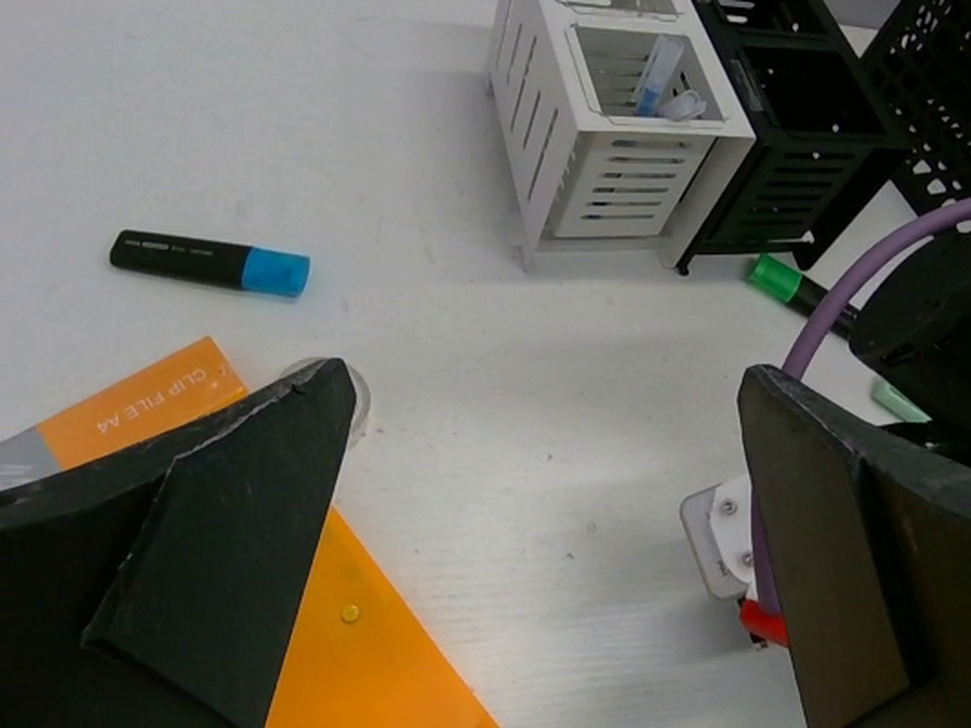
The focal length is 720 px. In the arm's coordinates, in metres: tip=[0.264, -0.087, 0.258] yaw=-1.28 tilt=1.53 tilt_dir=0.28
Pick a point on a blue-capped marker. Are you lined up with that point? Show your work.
Blue-capped marker: pixel (228, 264)
Spot straight below the gripper: (426, 629)
Error right in the image ≈ -0.137 m
Error up in the image ≈ 0.180 m
Image right, in the arm's axes = (cos(yaw), sin(yaw)) = (cos(-1.28), sin(-1.28)) = (0.287, -0.958)
Image up, in the arm's axes = (-sin(yaw), cos(yaw)) = (0.958, 0.287)
Move = error right × image right + error up × image up = -0.137 × (0.287, -0.958) + 0.180 × (0.958, 0.287) = (0.133, 0.183) m
Goal = tip + move = (0.264, -0.087) + (0.133, 0.183) = (0.397, 0.096) m
Length of the move = √(0.133² + 0.183²) = 0.226 m
Lined up (within 0.02 m)? 0.226 ≥ 0.02, so no
